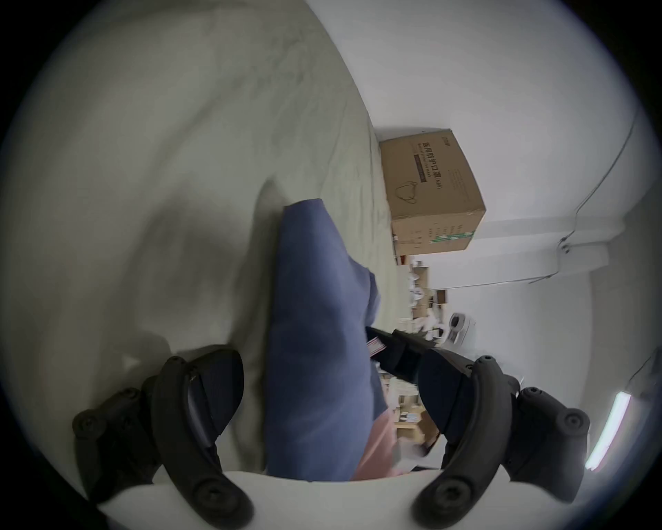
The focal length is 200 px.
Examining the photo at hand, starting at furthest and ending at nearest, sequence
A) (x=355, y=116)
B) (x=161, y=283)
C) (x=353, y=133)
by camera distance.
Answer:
(x=355, y=116) → (x=353, y=133) → (x=161, y=283)

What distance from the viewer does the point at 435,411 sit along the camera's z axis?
0.073 m

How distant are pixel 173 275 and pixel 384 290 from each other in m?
0.530

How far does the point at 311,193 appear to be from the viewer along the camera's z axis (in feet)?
0.608

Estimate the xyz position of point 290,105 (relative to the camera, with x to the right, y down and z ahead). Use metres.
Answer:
(-0.042, -0.164, 0.154)

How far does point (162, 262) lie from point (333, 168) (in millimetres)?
237

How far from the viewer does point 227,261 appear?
0.315ft

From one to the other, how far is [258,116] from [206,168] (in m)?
0.072

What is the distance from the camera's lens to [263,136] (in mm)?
121

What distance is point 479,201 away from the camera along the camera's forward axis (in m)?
0.729

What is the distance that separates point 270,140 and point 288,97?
0.080 m

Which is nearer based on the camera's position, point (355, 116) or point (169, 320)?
point (169, 320)

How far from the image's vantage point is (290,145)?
0.154m

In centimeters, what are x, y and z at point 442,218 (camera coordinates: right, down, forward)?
(52.8, -22.7, 82.1)

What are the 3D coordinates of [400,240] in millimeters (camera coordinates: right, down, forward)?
(406, -148, 1095)

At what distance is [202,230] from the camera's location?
82 mm

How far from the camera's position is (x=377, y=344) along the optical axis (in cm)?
20.8

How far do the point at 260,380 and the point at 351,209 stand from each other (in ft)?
0.866

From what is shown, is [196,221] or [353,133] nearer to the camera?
[196,221]

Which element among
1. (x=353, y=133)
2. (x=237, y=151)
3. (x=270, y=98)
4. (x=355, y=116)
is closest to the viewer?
(x=237, y=151)

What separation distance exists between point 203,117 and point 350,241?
232mm

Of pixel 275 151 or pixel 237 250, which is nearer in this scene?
pixel 237 250

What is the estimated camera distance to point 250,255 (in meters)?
0.112
